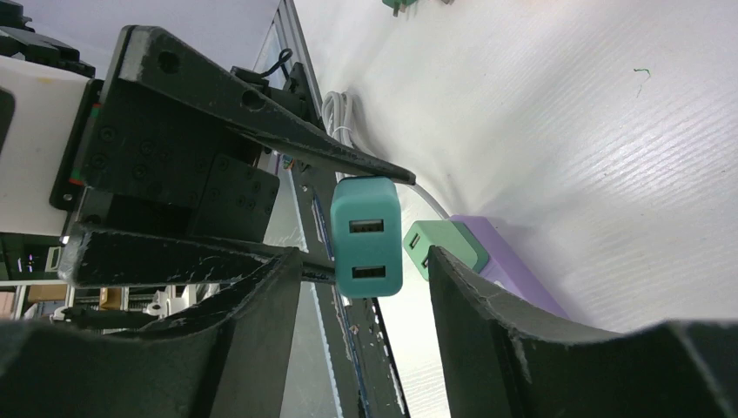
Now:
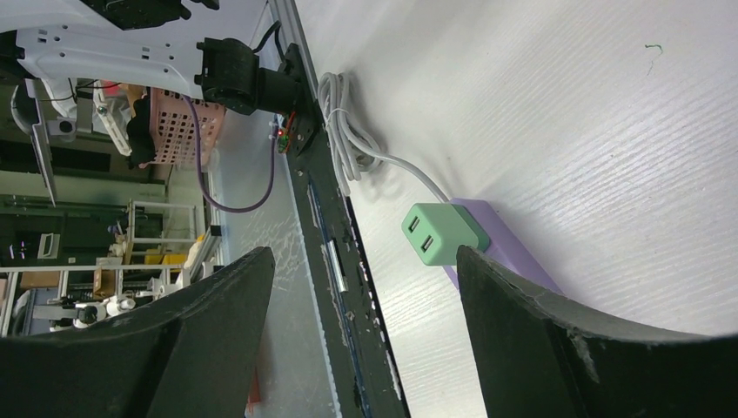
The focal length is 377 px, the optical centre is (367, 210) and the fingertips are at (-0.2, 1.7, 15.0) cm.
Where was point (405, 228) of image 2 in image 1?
[407, 245]
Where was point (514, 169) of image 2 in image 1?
[512, 186]
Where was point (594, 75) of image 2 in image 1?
[587, 97]
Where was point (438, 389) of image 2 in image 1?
[440, 403]
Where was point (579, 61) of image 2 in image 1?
[572, 83]
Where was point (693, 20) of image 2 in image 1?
[677, 46]
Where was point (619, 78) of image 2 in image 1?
[610, 100]
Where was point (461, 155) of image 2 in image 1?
[461, 172]
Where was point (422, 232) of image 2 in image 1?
[422, 248]
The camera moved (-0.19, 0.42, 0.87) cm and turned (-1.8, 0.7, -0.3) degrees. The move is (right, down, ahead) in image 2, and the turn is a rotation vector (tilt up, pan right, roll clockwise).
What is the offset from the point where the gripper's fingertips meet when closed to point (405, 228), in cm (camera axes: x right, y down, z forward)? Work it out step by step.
Match in image 1: (407, 245)
Lens distortion: small
With the camera's turn undone = (407, 245) rotated by (1.8, -0.7, 0.3) degrees = (402, 233)
Disparity in y = 233 − 228 = 5 px, too small to triangulate
Depth ≈ 26.1 cm
Right of the camera = (x − centre x) × depth / focal length = (405 − 367) × 26.1 / 377 = 2.6 cm
Down from the camera = (y − centre y) × depth / focal length = (228 − 210) × 26.1 / 377 = 1.2 cm
From the fingertips = (right, down, depth) − fingertips = (2.6, 1.2, 26.1) − (-0.2, 1.7, 15.0) = (2.8, -0.5, 11.1) cm
Between the fingers? no
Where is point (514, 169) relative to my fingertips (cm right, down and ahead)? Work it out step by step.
Match in image 1: (512, 186)
Lens distortion: small
With the camera's turn undone = (512, 186) rotated by (1.8, -0.7, 0.3) degrees = (507, 175)
Disparity in x = 507 − 514 = -7 px, too small to triangulate
Depth ≈ 28.0 cm
Right of the camera = (x − centre x) × depth / focal length = (514 − 367) × 28.0 / 377 = 10.9 cm
Down from the camera = (y − centre y) × depth / focal length = (169 − 210) × 28.0 / 377 = -3.0 cm
From the fingertips = (right, down, depth) − fingertips = (10.9, -3.0, 28.0) − (-0.2, 1.7, 15.0) = (11.1, -4.7, 13.0) cm
Between the fingers? no
